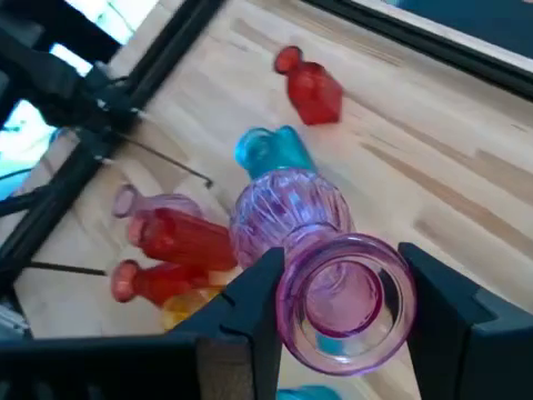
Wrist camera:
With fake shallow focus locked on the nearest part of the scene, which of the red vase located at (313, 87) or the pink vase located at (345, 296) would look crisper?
the pink vase
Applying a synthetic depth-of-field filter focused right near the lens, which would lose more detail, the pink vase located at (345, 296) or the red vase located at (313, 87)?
the red vase
